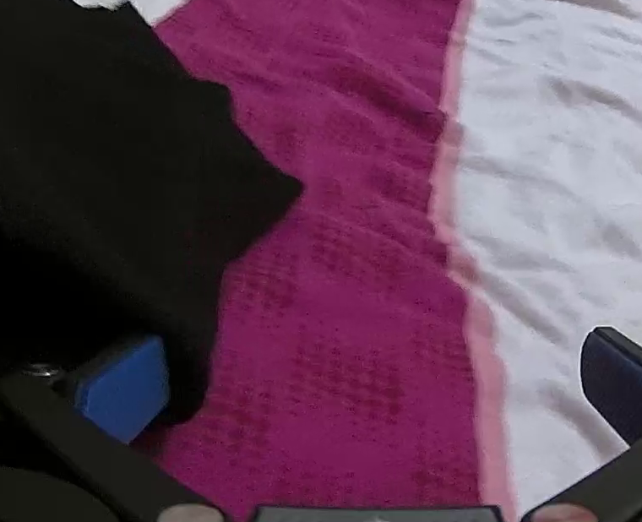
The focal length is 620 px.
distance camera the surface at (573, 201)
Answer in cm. 36.7 centimetres.
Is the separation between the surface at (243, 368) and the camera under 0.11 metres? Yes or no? No.
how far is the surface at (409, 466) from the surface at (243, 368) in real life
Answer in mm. 61 millimetres.
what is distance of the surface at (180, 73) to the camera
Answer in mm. 289 millimetres.
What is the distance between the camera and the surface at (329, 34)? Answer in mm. 404 millimetres.
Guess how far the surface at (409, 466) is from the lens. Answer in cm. 19.6 centimetres.
